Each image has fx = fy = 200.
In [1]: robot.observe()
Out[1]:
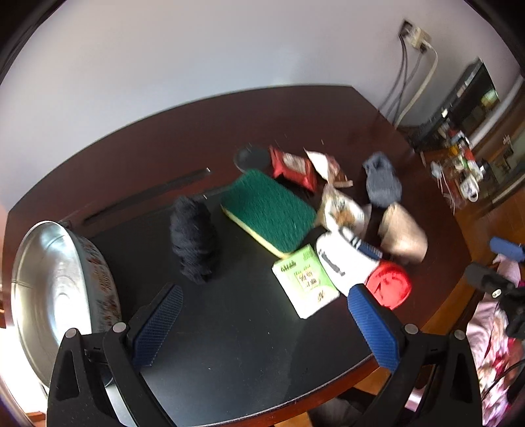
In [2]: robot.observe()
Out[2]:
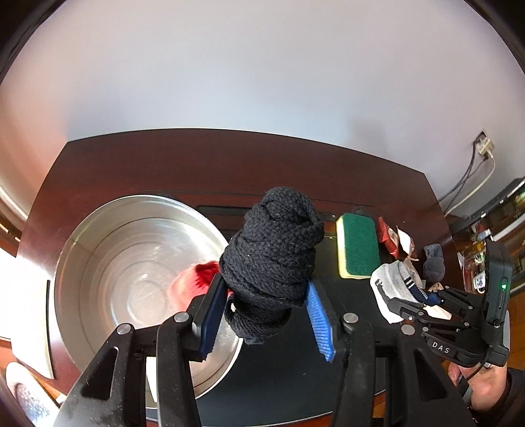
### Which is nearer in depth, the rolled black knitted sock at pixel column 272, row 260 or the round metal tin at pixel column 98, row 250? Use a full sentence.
Out of the rolled black knitted sock at pixel column 272, row 260 and the round metal tin at pixel column 98, row 250, closest to the camera is the rolled black knitted sock.

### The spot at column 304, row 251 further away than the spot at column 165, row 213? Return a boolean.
false

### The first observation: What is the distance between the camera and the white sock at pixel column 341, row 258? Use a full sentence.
The depth of the white sock at pixel column 341, row 258 is 20.3 centimeters.

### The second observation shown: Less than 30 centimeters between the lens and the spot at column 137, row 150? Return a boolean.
false

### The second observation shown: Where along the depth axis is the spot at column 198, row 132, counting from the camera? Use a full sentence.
Seen from the camera, the spot at column 198, row 132 lies at a depth of 42.7 centimeters.

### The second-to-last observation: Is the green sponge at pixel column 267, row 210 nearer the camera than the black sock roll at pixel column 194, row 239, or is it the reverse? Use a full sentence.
Comparing the green sponge at pixel column 267, row 210 and the black sock roll at pixel column 194, row 239, the smaller distance from the camera belongs to the black sock roll.

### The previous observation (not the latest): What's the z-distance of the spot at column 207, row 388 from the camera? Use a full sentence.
The spot at column 207, row 388 lies at roughly 18.7 centimeters from the camera.

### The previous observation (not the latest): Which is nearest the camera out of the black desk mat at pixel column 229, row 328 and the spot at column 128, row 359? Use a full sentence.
Between the black desk mat at pixel column 229, row 328 and the spot at column 128, row 359, the one closer to the camera is the spot at column 128, row 359.

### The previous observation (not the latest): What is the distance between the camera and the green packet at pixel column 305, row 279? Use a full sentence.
The depth of the green packet at pixel column 305, row 279 is 22.1 centimeters.

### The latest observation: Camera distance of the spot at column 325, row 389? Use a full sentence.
The range from the camera to the spot at column 325, row 389 is 22.9 centimeters.

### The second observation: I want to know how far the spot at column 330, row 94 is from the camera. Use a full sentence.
The spot at column 330, row 94 has a depth from the camera of 34.8 centimeters.

